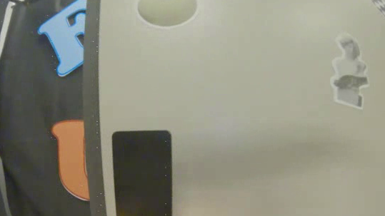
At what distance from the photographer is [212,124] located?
15.0cm

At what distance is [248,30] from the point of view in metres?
0.16

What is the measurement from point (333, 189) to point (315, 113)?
0.212 feet

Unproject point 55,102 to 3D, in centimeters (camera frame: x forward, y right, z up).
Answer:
(79.4, -51.8, 3.8)

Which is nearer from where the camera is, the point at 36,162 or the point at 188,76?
the point at 188,76

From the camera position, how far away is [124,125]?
14.9 centimetres

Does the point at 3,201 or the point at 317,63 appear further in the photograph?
the point at 3,201

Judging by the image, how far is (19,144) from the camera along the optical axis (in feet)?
2.52

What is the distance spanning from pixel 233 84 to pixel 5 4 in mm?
1317

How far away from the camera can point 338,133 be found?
0.15 m

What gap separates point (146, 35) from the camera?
6.33 inches

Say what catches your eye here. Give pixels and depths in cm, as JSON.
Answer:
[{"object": "white cabinet door", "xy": [271, 113], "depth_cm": 15.0}, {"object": "handle", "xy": [143, 212], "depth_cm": 10.9}]

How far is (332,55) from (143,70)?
5.65 inches

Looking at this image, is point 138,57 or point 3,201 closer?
point 138,57

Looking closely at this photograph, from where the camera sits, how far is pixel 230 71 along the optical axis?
155 millimetres

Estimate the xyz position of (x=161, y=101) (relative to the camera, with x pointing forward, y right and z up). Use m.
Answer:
(0.152, -0.020, 0.005)

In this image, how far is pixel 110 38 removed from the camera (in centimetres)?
16.1

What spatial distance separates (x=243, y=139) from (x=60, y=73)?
867 mm
